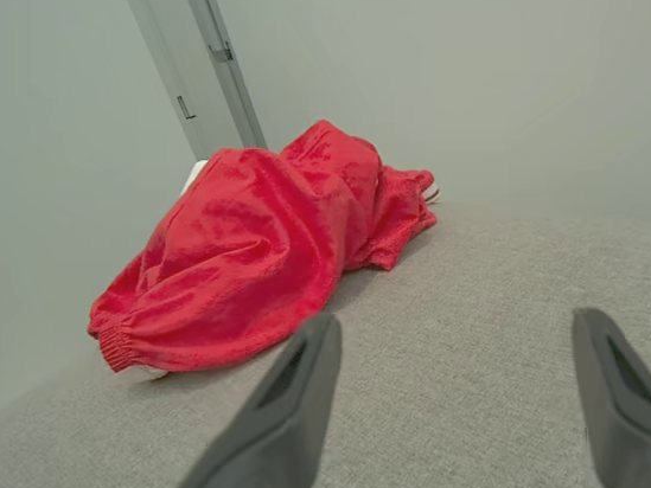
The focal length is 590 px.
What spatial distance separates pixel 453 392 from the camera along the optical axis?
0.292 metres

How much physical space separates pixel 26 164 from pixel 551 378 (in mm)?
776

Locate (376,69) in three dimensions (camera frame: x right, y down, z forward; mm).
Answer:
(84, -280, 958)

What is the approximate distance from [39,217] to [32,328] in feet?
0.507

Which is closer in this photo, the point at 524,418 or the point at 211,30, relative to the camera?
the point at 524,418

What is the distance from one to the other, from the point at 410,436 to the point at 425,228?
24.8 cm

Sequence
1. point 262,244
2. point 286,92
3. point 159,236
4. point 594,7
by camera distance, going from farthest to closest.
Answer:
1. point 286,92
2. point 594,7
3. point 159,236
4. point 262,244

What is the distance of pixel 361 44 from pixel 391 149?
17.5 centimetres

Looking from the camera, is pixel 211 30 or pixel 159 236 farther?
pixel 211 30

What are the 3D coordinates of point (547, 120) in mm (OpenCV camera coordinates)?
(298, -169, 764)

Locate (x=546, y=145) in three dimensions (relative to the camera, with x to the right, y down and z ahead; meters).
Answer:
(0.303, -0.138, 0.781)

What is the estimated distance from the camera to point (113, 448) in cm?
36.0

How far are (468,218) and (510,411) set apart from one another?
0.262 meters

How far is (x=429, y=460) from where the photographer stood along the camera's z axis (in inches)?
10.19

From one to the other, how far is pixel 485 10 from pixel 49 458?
696mm

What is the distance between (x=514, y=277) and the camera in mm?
376

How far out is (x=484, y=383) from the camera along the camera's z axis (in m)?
0.291

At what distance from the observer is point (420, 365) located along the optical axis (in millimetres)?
323

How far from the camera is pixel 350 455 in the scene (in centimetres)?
28.1

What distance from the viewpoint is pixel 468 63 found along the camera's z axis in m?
0.818

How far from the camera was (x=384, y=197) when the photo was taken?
45.7cm

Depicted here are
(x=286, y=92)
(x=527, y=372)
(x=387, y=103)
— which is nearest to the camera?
(x=527, y=372)

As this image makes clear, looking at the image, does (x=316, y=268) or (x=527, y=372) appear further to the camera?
(x=316, y=268)
